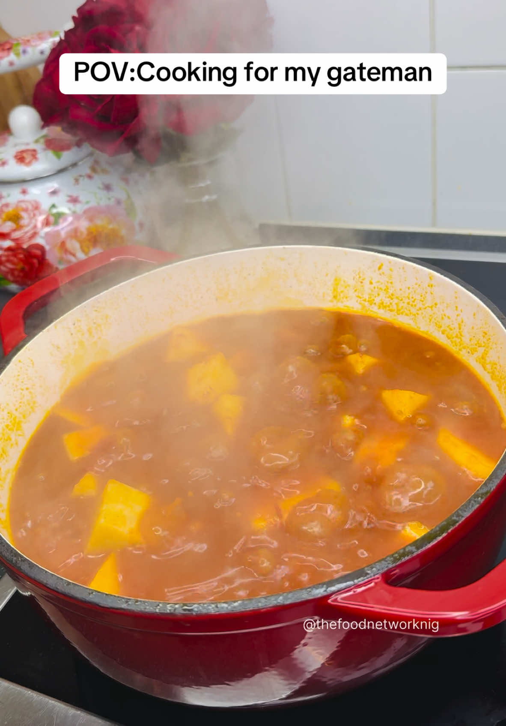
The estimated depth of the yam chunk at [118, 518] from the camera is 51.9 cm.
